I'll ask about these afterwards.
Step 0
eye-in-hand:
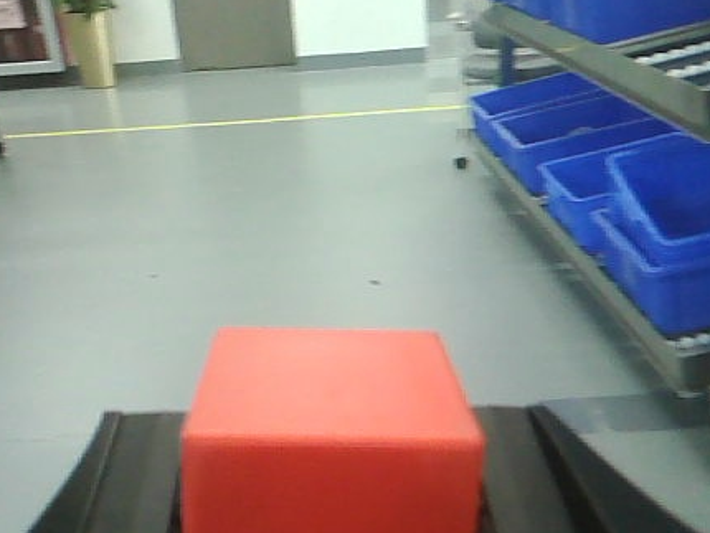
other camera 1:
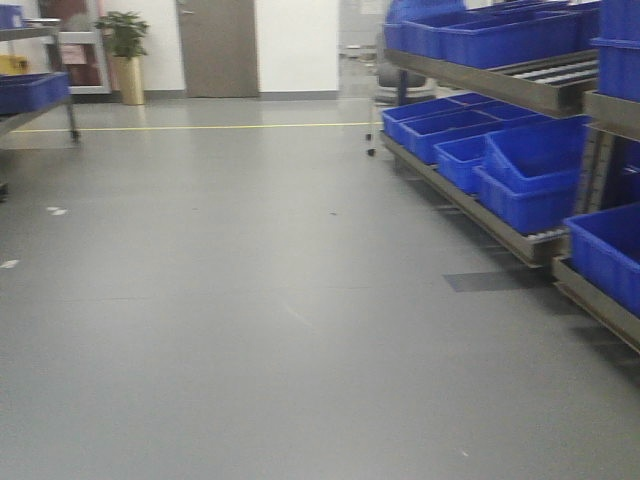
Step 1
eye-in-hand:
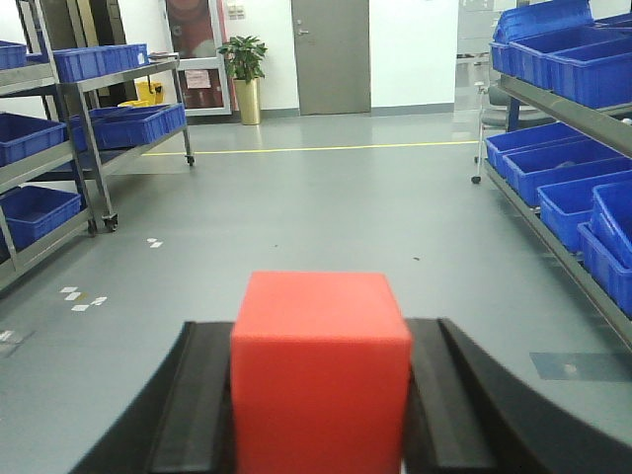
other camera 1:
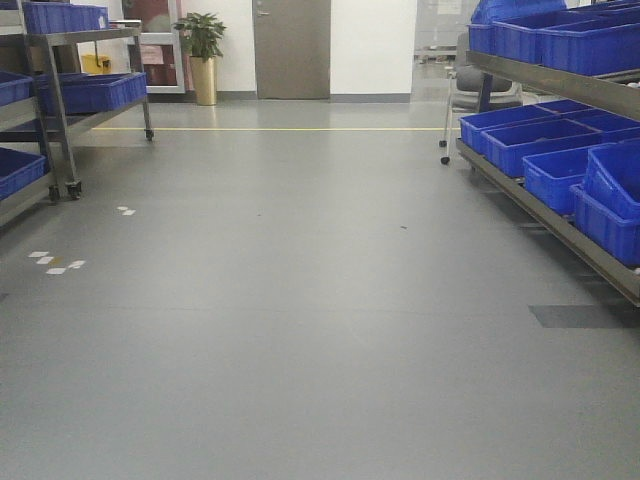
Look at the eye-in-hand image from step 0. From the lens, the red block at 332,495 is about 0.09m away.
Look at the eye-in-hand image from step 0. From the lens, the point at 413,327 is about 2.22m away.
